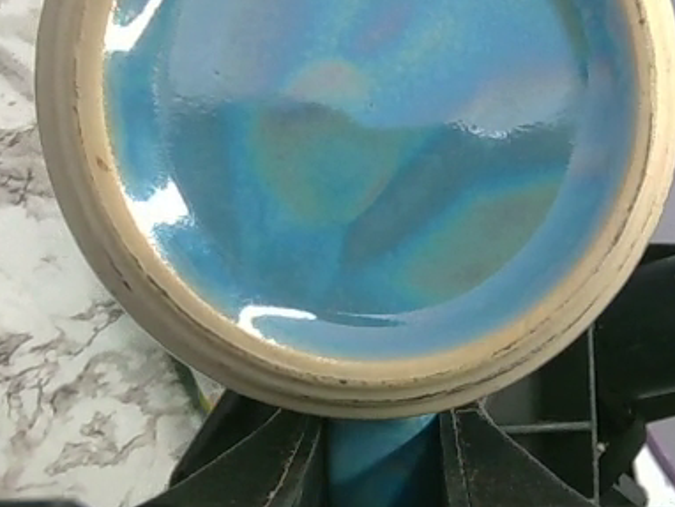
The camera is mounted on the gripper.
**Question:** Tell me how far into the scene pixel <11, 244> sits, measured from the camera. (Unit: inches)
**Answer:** I'd estimate 21.6 inches.

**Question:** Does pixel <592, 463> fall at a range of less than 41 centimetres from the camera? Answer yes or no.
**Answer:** Yes.

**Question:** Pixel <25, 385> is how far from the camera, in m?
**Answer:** Maybe 0.516 metres.

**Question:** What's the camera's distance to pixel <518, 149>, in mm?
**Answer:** About 96 millimetres.

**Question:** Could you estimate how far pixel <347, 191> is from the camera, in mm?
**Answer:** It's roughly 97 millimetres from the lens.

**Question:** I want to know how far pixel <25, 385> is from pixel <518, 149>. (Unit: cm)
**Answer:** ~49.9 centimetres

